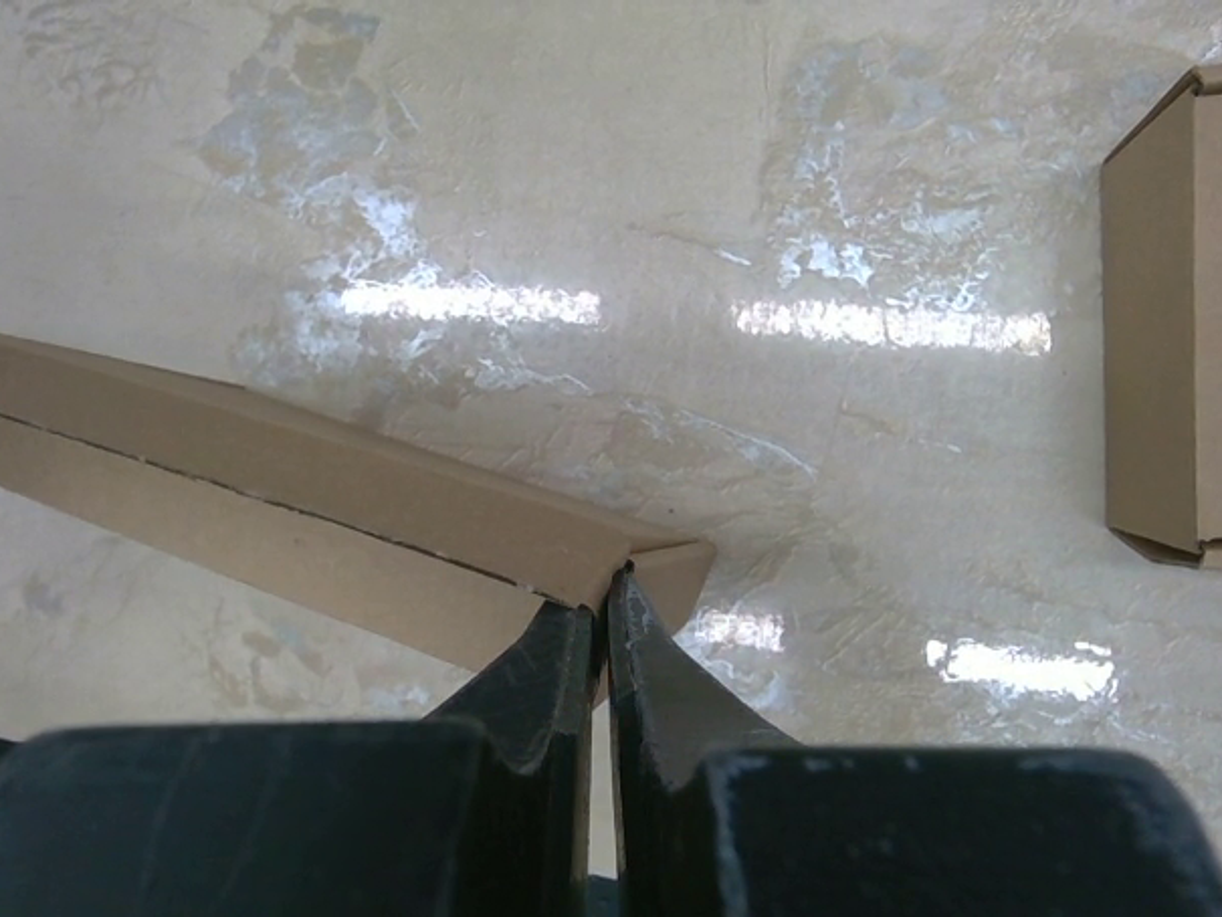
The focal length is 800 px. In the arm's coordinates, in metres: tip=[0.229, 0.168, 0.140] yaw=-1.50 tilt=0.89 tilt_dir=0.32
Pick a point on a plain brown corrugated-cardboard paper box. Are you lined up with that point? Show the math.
Plain brown corrugated-cardboard paper box: at (1172, 172)
Going straight down, the gripper lands at: (711, 541)
Error right in the picture ≈ 0.119 m
Error up in the picture ≈ 0.095 m
Picture right, in the arm's axes = (cos(yaw), sin(yaw)) = (cos(-1.50), sin(-1.50)) = (0.071, -0.997)
Picture up, in the arm's axes = (-sin(yaw), cos(yaw)) = (0.997, 0.071)
Move = error right × picture right + error up × picture up = 0.119 × (0.071, -0.997) + 0.095 × (0.997, 0.071) = (0.103, -0.112) m
Goal = tip + move = (0.229, 0.168) + (0.103, -0.112) = (0.332, 0.056) m
Length of the move = √(0.103² + (-0.112)²) = 0.152 m
Lined up (within 0.02 m)? 0.152 ≥ 0.02, so no
